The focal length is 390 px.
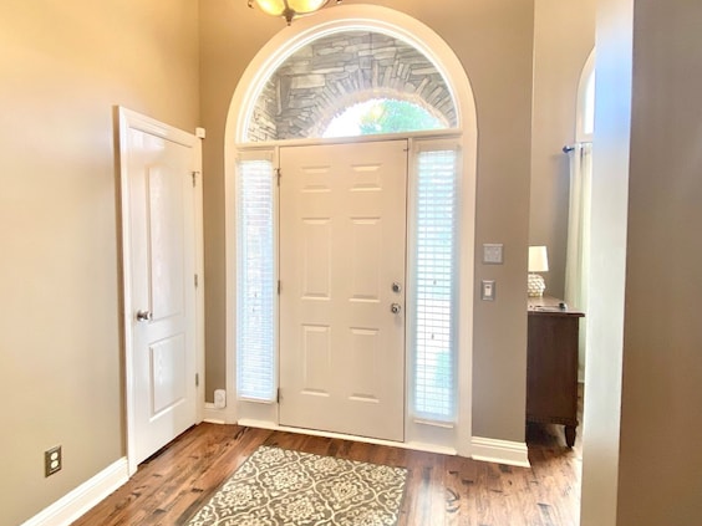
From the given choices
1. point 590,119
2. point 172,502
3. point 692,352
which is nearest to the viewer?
point 692,352

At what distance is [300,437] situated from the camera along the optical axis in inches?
111

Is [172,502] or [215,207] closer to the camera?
[172,502]

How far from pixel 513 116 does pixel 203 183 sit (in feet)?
7.25

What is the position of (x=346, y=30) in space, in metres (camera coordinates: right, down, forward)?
(-0.04, -1.65, 2.74)

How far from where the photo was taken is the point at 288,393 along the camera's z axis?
2.90 meters

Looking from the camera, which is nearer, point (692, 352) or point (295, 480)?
point (692, 352)

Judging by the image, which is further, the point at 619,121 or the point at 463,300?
the point at 463,300

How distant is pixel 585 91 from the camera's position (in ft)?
12.0

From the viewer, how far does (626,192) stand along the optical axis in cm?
81

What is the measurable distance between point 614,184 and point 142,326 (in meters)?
2.47

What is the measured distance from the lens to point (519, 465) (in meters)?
2.52

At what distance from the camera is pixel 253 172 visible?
9.44ft

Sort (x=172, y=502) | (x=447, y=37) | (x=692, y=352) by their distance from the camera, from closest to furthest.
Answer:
1. (x=692, y=352)
2. (x=172, y=502)
3. (x=447, y=37)

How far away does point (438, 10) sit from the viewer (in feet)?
8.25

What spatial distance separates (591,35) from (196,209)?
3807mm

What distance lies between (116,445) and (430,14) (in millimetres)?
3288

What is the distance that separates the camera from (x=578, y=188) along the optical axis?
3625mm

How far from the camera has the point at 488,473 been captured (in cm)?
244

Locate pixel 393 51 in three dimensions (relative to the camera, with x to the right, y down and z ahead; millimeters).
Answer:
(298, -1492, 2733)

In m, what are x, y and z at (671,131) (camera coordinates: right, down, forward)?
(0.62, -0.26, 0.78)

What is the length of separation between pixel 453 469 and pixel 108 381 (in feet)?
6.96

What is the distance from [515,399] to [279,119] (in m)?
2.57
